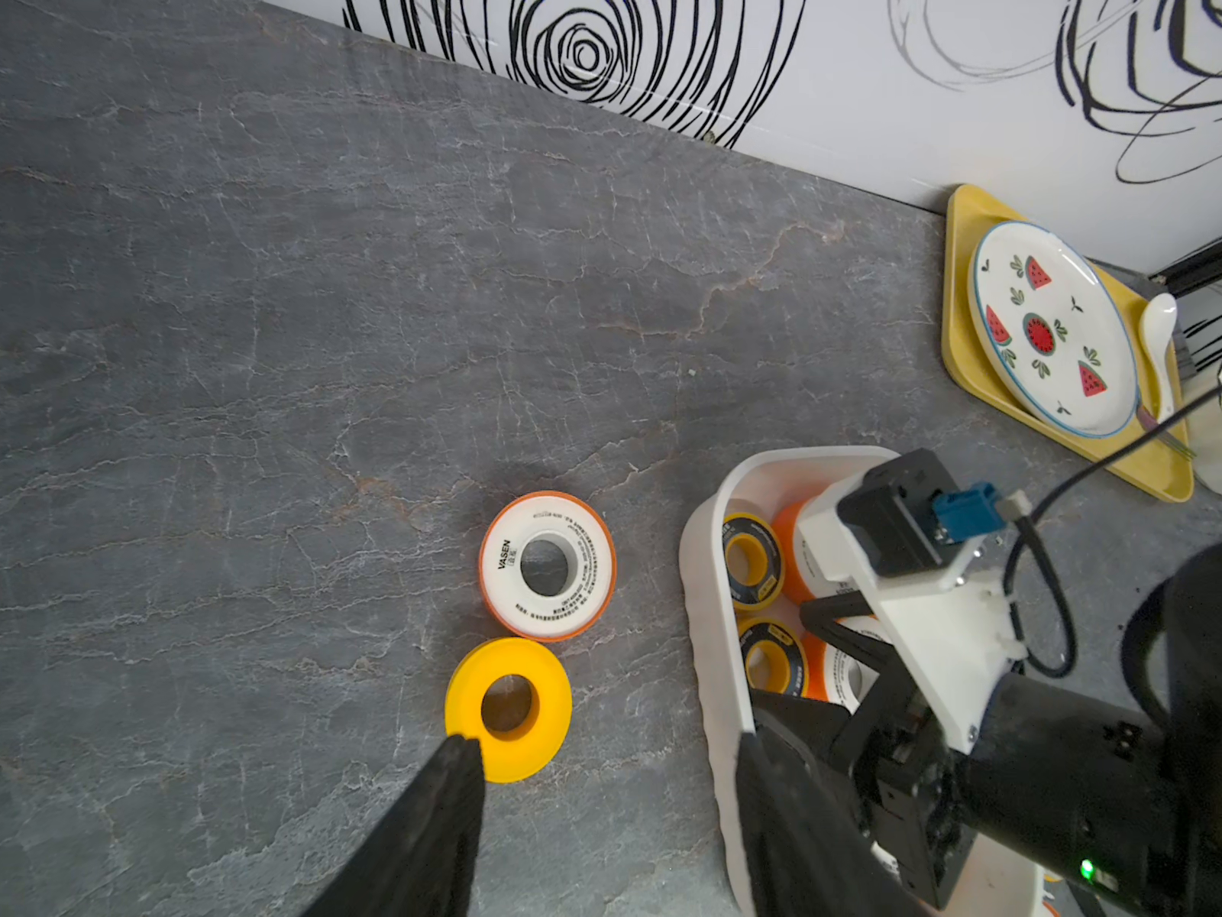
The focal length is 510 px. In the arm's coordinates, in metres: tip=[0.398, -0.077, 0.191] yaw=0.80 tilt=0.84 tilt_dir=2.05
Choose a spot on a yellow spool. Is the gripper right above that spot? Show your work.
Yellow spool: at (551, 714)
Where the gripper would land: (492, 689)
Gap right in the image: about 0.027 m
Gap up in the image: about -0.011 m
Image right, in the arm's axes = (cos(yaw), sin(yaw)) = (cos(0.80), sin(0.80)) = (0.697, 0.717)
Image up, in the arm's axes = (-sin(yaw), cos(yaw)) = (-0.717, 0.697)
Move = gap right * image right + gap up * image up = 0.027 * (0.697, 0.717) + (-0.011) * (-0.717, 0.697) = (0.027, 0.012) m
Target = tip + move = (0.398, -0.077) + (0.027, 0.012) = (0.425, -0.065) m
Distance to move = sqrt(0.027^2 + 0.012^2) = 0.030 m
Lined up (within 0.02 m)? 0.030 >= 0.02, so no
